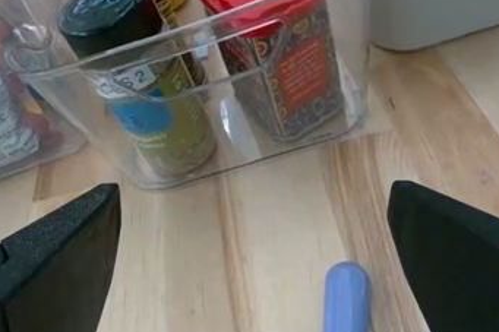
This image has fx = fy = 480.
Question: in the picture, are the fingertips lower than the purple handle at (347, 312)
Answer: Nope

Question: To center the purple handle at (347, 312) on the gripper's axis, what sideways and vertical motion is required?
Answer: Right 44 millimeters, then down 81 millimeters

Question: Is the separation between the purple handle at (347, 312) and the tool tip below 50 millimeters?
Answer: Nope

